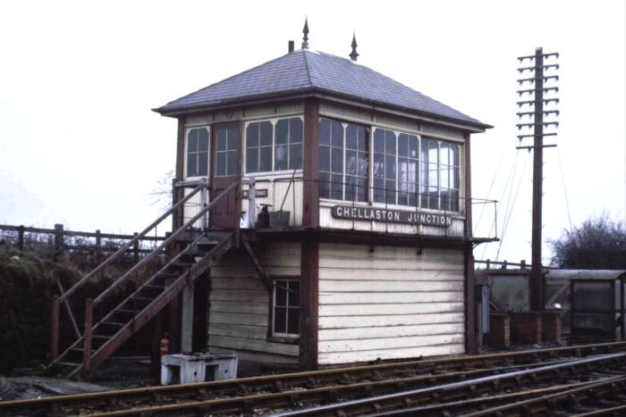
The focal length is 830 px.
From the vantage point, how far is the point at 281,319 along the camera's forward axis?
15.8 meters

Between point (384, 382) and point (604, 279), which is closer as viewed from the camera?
point (384, 382)

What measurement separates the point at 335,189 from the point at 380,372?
11.8 ft

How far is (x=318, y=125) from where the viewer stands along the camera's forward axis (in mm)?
15594

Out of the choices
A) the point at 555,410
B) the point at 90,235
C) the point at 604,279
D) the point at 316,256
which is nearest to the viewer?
the point at 555,410

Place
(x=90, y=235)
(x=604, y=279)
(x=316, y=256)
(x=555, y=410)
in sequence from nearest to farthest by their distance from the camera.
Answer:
1. (x=555, y=410)
2. (x=316, y=256)
3. (x=90, y=235)
4. (x=604, y=279)

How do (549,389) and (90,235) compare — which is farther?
(90,235)

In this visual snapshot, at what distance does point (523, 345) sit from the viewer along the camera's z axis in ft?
76.2

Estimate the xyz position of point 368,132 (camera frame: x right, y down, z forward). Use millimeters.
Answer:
(1123, -1528, 16656)

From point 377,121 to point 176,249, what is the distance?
481 centimetres

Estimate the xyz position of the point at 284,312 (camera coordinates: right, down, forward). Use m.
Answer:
(-0.54, 1.97, 15.77)

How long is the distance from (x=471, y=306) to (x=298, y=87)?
6.74 meters

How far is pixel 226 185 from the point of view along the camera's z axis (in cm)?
1650

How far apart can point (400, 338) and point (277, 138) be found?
4795 mm

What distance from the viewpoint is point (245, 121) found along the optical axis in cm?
1645

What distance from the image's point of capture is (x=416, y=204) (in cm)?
1766

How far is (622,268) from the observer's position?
44812mm

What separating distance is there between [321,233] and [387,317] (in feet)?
8.66

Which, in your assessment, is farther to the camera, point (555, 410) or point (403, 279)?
point (403, 279)

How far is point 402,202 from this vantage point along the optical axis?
17344mm

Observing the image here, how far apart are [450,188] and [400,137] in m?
2.01

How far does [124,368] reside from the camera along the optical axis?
16156 millimetres

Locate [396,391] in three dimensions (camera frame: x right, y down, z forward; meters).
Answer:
(1.29, 2.84, 12.84)
